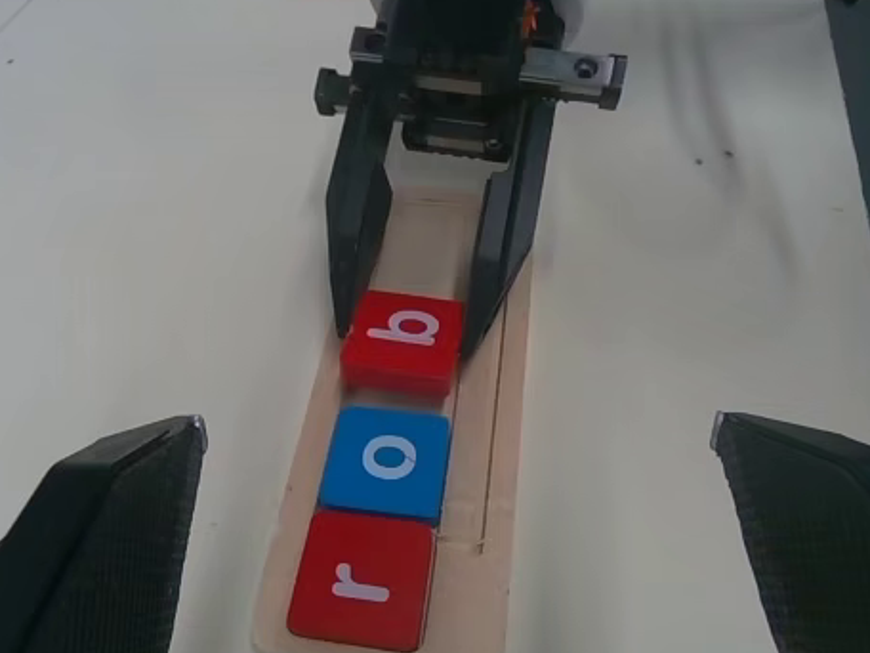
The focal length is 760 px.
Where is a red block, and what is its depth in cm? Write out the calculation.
Pixel: (359, 592)
Opposite edges: (352, 645), (372, 516)
Size in pixels = √((372 - 352)² + (645 - 516)²) = 131 px
True size ≈ 3.3 cm
Distance = focal length × true size / size in pixels = 760 × 3.3 / 131 = 19.1 cm
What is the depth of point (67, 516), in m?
0.069
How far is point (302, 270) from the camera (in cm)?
25.5
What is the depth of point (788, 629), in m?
0.086
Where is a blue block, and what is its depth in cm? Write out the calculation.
Pixel: (386, 464)
Opposite edges: (328, 451), (445, 471)
Size in pixels = √((445 - 328)² + (471 - 451)²) = 119 px
True size ≈ 3.3 cm
Distance = focal length × true size / size in pixels = 760 × 3.3 / 119 = 21.1 cm
